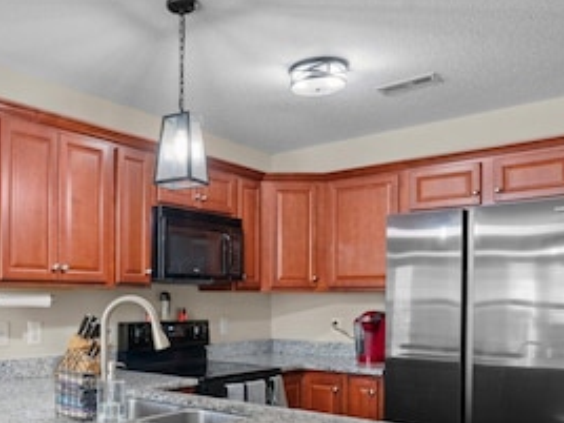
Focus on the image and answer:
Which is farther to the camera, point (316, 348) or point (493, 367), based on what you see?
point (316, 348)

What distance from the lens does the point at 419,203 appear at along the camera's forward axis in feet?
13.6

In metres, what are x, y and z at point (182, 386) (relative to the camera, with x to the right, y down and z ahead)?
(-0.51, 0.89, 3.01)

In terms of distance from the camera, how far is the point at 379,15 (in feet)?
9.14

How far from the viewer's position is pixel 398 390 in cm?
344

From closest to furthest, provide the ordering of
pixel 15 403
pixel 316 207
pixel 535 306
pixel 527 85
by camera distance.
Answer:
pixel 15 403
pixel 535 306
pixel 527 85
pixel 316 207

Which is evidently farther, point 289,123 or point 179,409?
point 289,123

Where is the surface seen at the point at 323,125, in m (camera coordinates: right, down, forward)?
(0.23, -0.56, 4.36)

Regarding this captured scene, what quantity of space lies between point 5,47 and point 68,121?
442 mm

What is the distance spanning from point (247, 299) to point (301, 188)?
3.09ft

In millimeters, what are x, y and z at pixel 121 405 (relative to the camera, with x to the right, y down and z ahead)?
(-596, 720, 2160)

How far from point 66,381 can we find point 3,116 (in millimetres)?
1348

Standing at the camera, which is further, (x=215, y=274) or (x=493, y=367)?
(x=215, y=274)

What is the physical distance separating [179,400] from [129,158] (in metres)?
1.53

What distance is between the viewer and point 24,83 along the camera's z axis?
123 inches

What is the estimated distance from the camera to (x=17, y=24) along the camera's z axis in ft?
8.45

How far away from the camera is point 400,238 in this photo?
3.56 meters

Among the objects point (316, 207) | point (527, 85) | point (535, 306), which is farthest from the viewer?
point (316, 207)

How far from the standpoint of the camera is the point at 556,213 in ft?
10.5

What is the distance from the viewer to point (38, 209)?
280 centimetres

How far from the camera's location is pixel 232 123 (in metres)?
4.20

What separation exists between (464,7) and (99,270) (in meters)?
1.99

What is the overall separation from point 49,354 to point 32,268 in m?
0.63
